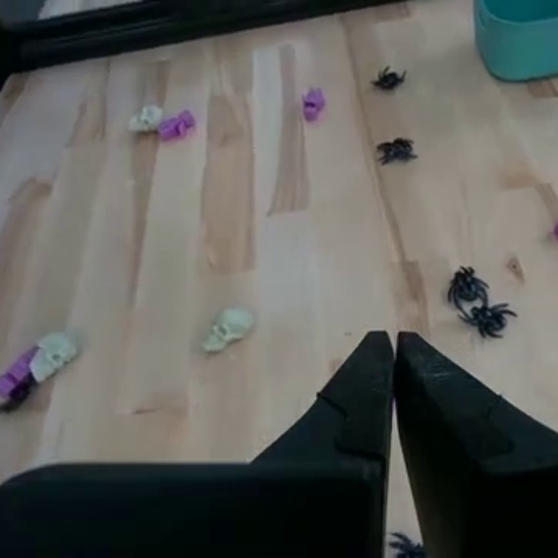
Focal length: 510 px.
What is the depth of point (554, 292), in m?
0.314
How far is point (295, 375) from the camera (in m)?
0.301
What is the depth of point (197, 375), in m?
0.308
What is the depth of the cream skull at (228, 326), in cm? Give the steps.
Actual span ≈ 3.8 cm
Edge pixels: (201, 342), (251, 313)
Apparent span = √((251 − 201)² + (342 − 313)²) = 58 px
Depth = focal length × actual span / apparent span = 510 × 3.8 / 58 = 33.4 cm
